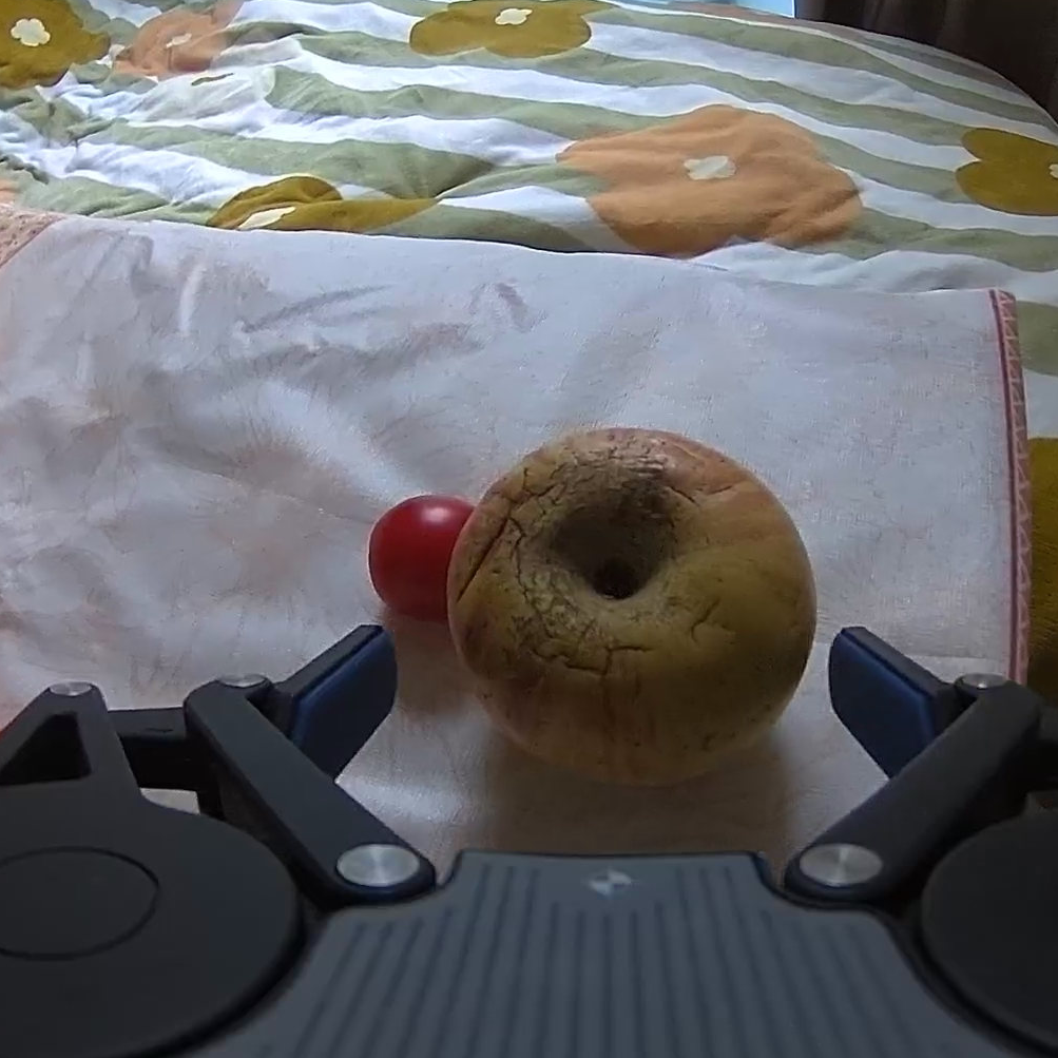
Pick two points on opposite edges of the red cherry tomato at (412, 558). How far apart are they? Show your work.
Real span ≈ 3.1 cm
Endpoints: (399, 617), (428, 494)
Span in pixels = √((428 − 399)² + (617 − 494)²) = 126 px
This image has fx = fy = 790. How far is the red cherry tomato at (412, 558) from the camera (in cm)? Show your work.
Distance = focal length × real span ÷ span in pixels = 790 × 3.1 ÷ 126 = 19.4 cm
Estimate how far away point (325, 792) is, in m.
0.068
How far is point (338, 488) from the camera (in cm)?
21.7
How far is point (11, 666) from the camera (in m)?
0.170
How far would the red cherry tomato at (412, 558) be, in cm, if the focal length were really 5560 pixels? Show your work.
Distance = focal length × real span ÷ span in pixels = 5560 × 3.1 ÷ 126 = 136.8 cm
